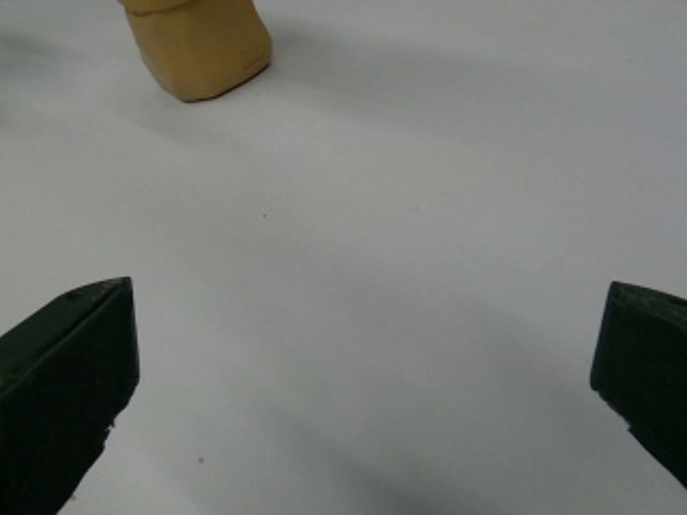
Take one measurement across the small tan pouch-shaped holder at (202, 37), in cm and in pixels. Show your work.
Real size: about 8.1 cm
Edge pixels: (140, 50), (271, 50)
Size in the image = 271 - 140 = 131 px
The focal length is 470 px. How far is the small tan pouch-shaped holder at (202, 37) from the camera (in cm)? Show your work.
Distance = focal length * real size / size in the image = 470 * 8.1 / 131 = 29.1 cm
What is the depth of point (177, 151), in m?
0.27
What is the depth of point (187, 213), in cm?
23.2
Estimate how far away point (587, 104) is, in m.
0.24
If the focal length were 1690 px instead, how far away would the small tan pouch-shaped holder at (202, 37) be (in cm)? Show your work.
Distance = focal length * real size / size in the image = 1690 * 8.1 / 131 = 104.5 cm
